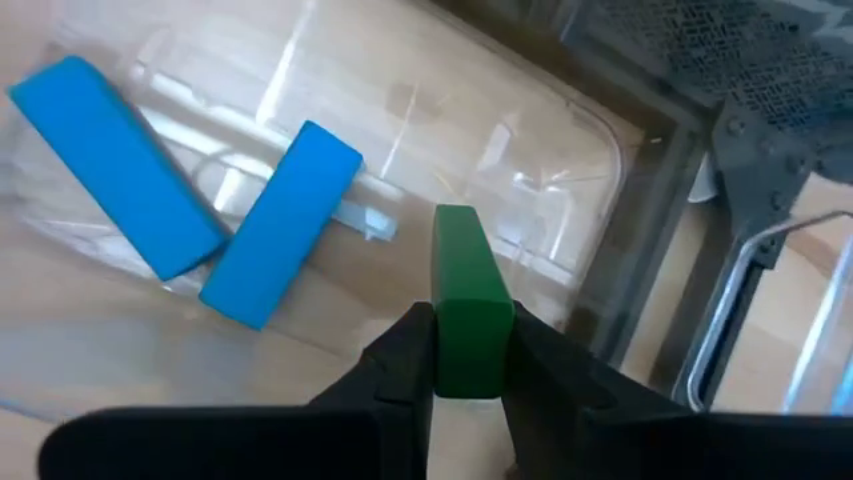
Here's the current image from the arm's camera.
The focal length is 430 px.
### Could a parallel gripper set to 4 centimeters close around the blue block at (93, 131)?
yes

### Using depth, how far is the green block at (472, 302) from the blue block at (93, 131) (cm)?
13.9 centimeters

### What depth would a depth sensor at the camera report for the blue block at (93, 131) (cm)?
14.0 centimeters

